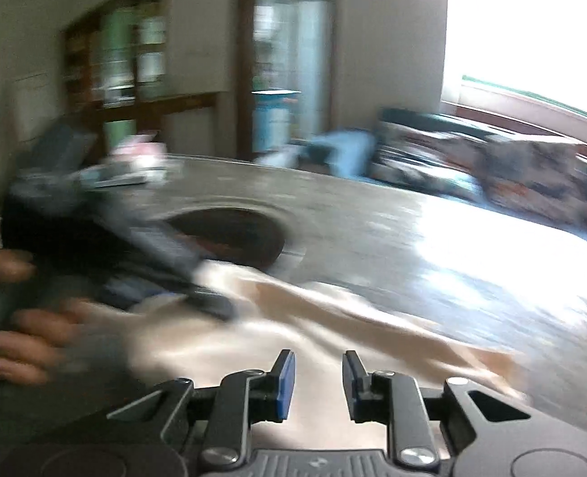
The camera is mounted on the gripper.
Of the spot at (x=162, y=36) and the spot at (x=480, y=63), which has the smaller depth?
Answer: spot at (x=480, y=63)
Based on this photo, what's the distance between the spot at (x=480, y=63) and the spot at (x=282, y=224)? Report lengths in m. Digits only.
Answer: 2.68
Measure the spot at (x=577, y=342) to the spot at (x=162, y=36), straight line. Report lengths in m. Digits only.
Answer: 3.41
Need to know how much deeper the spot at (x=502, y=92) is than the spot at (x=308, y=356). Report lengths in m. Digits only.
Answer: 1.84
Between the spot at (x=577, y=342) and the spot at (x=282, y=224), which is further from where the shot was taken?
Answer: spot at (x=282, y=224)
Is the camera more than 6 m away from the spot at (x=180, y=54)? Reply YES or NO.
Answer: NO
